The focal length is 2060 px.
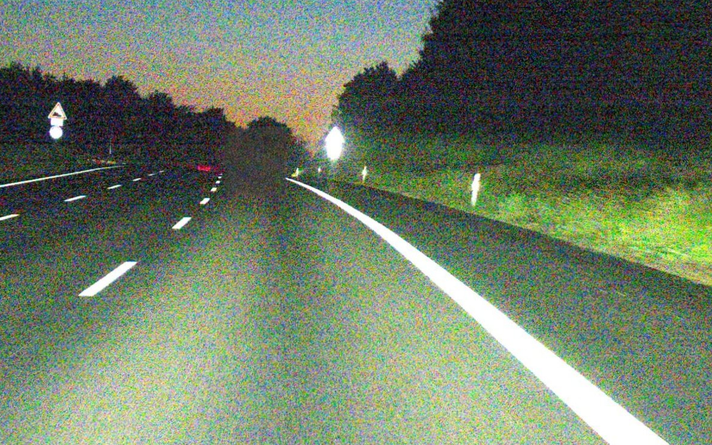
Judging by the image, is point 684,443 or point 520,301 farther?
point 520,301

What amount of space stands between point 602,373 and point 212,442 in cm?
426

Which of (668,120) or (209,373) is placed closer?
(209,373)

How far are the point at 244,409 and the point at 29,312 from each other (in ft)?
22.9

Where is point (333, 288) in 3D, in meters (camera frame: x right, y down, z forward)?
(-0.25, 0.71, 22.23)

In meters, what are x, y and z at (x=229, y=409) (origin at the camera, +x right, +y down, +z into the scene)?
(-0.74, 1.08, 12.01)

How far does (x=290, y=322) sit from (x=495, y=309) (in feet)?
7.69

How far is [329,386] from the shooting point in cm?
1322

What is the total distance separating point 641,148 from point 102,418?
157ft

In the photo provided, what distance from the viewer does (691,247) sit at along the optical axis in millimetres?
28308

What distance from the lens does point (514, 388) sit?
13.4 metres

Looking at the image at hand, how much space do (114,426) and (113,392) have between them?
61.2 inches

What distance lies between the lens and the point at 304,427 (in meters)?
11.4

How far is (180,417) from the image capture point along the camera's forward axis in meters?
11.7

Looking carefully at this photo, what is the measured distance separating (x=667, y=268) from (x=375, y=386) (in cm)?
1375

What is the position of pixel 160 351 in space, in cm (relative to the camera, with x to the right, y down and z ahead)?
(-145, 95, 1534)

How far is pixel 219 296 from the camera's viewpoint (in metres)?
20.9

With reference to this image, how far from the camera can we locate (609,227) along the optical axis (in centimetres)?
3709

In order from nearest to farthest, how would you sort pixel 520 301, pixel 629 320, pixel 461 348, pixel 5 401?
1. pixel 5 401
2. pixel 461 348
3. pixel 629 320
4. pixel 520 301

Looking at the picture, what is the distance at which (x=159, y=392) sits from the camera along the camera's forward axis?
1280 cm

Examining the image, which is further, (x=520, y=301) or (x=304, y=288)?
(x=304, y=288)

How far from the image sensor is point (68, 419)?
11.5 m

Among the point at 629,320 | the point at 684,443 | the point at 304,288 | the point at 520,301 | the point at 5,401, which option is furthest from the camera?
the point at 304,288
